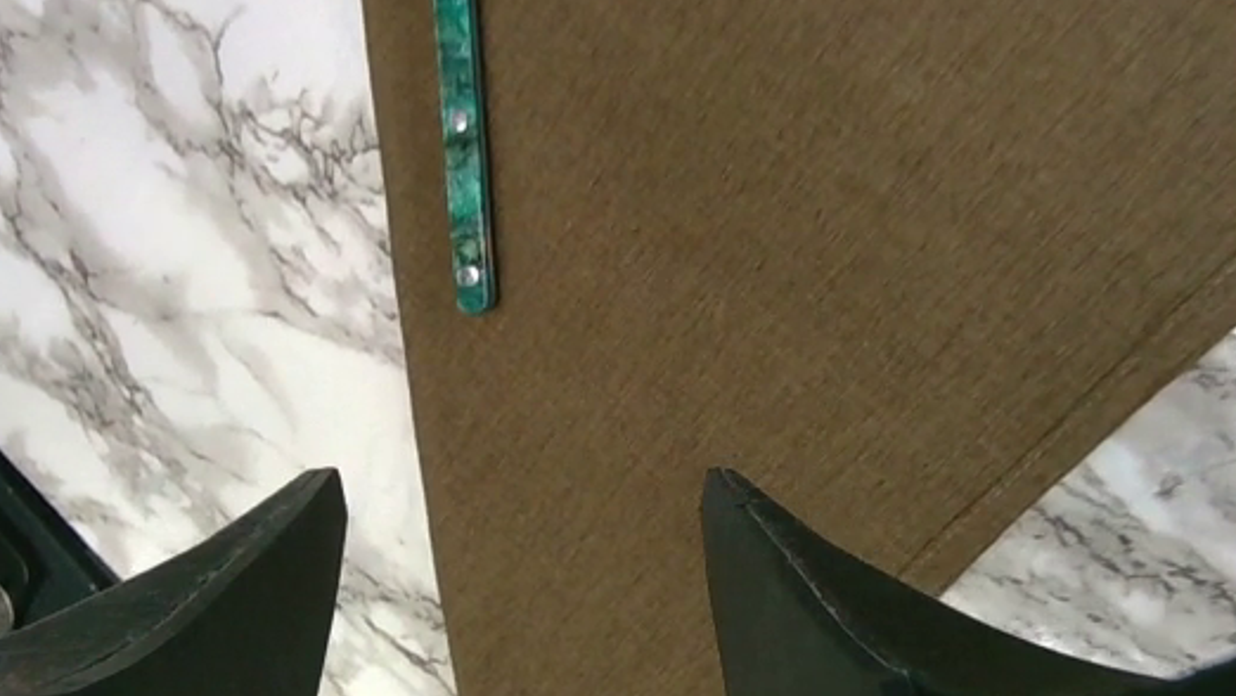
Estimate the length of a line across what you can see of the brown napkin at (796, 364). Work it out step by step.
Physical size ≈ 21.0 cm
Edges: (410, 364), (1187, 364)
Apparent size = 1187 - 410 = 777 px
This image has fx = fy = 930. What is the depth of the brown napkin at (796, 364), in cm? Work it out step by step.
Depth = focal length × physical size / apparent size = 930 × 21.0 / 777 = 25.1 cm
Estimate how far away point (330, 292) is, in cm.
31.7
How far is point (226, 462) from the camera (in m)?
0.348
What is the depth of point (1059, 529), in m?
0.232
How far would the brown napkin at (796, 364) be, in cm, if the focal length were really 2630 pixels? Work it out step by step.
Depth = focal length × physical size / apparent size = 2630 × 21.0 / 777 = 71.1 cm
